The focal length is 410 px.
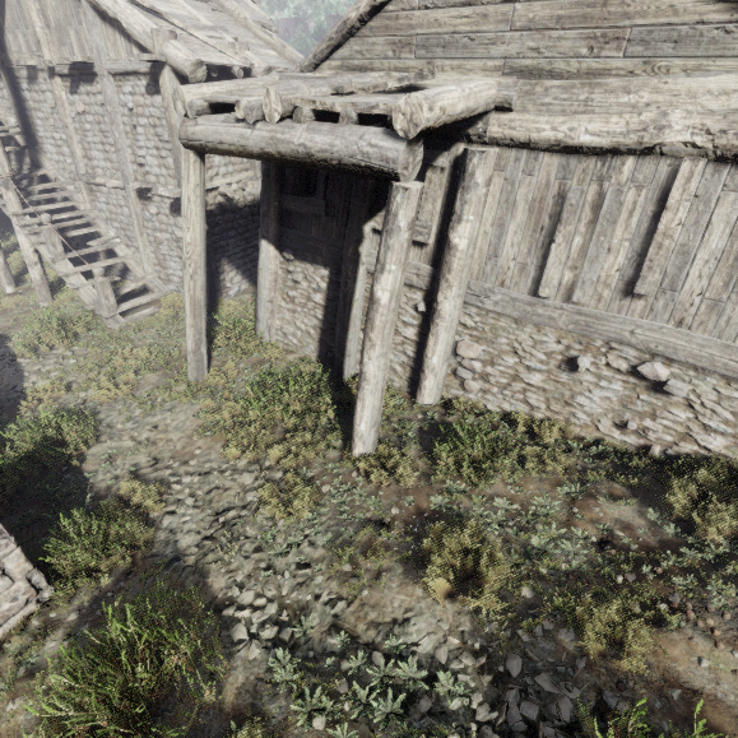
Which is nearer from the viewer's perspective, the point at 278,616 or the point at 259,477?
the point at 278,616

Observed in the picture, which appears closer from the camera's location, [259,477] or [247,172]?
[259,477]

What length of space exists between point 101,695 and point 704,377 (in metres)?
7.90

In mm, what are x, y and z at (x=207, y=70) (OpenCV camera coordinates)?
(-3904, -7169, 9470)

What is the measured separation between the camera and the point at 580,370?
6473 mm

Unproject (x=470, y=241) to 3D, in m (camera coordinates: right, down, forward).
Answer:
(1.65, -2.09, 6.67)

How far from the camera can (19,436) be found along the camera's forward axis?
741cm

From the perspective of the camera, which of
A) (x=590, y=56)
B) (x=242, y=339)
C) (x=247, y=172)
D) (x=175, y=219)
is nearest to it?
(x=590, y=56)

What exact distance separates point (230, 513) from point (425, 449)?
3.28 m

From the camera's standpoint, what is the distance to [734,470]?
19.1 feet

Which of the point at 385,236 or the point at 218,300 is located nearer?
the point at 385,236

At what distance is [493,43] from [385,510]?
684 centimetres

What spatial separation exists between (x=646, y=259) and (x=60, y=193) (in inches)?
625

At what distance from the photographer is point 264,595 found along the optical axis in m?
5.00

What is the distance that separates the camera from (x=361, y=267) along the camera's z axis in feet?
26.3

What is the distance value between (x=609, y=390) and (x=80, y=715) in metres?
7.29

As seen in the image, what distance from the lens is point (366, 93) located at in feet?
20.9

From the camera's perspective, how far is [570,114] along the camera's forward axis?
5.53 meters

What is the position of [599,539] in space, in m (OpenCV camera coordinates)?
(2.82, 2.09, 5.17)

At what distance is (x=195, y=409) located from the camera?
859 centimetres

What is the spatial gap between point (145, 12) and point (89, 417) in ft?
33.1

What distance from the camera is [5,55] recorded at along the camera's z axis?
1170cm

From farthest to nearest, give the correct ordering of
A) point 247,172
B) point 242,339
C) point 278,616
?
1. point 247,172
2. point 242,339
3. point 278,616
